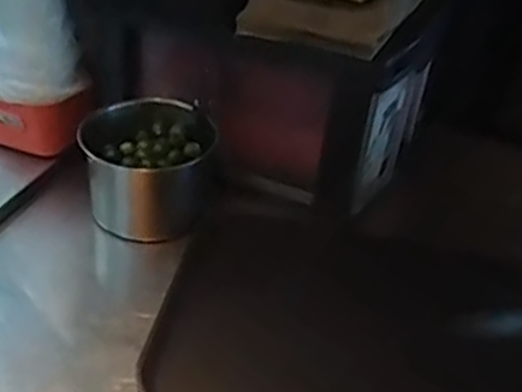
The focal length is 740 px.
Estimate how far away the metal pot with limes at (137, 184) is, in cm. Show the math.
Edges: (149, 97), (148, 243)
Physical size ≈ 19.1 cm
Size in pixels = √((149 - 148)² + (243 - 97)²) = 146 px
Distance = focal length × physical size / size in pixels = 740 × 19.1 / 146 = 96.8 cm
